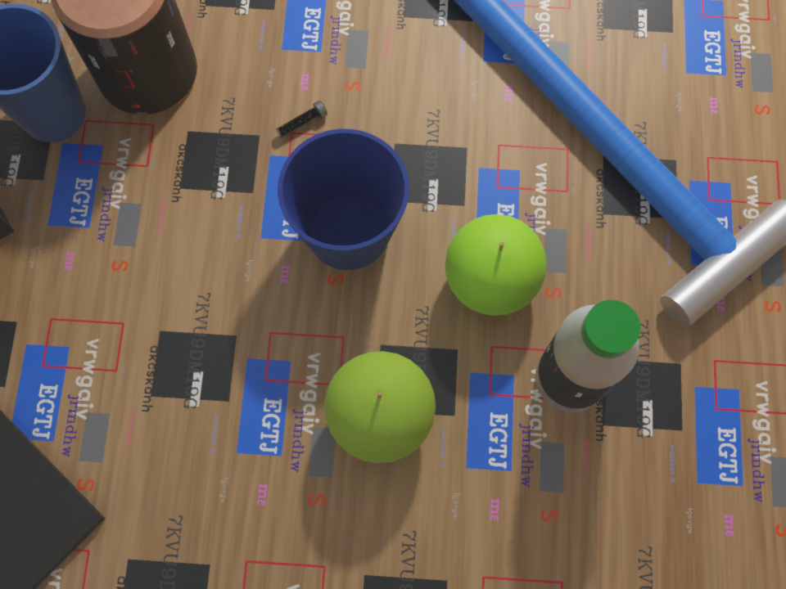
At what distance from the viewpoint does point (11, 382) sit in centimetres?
65.4

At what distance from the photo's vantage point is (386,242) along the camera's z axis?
0.64m

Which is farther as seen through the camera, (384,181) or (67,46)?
(67,46)

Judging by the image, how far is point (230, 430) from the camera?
0.64 metres

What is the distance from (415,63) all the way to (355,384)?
0.874 ft

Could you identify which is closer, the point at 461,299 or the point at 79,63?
the point at 461,299

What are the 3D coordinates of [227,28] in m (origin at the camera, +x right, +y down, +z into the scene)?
(-0.125, -0.200, 0.734)

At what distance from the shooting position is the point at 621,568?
24.36 inches

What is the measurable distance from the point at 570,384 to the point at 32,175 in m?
0.41

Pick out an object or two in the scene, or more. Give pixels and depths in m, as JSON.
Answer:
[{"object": "bolt", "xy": [303, 119], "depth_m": 0.703}]

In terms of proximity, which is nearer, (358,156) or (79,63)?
(358,156)

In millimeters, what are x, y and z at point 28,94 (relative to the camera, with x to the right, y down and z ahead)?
(-234, -128, 626)

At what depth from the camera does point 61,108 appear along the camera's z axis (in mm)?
667

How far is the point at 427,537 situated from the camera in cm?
62.4

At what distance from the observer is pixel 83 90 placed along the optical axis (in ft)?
2.36

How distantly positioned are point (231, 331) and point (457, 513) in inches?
7.63

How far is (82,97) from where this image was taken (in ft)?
2.31

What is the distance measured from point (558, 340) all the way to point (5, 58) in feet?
1.39
